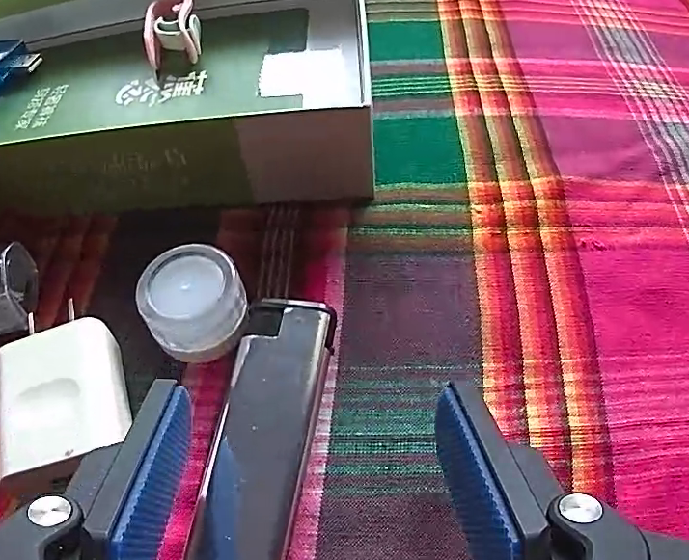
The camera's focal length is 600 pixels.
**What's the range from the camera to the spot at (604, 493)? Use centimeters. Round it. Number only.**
12

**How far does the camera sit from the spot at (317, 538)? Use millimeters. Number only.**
122

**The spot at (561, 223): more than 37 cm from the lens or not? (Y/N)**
N

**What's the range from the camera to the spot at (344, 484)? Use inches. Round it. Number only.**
5

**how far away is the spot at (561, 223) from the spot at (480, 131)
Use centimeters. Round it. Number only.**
5

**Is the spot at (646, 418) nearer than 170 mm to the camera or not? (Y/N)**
Y

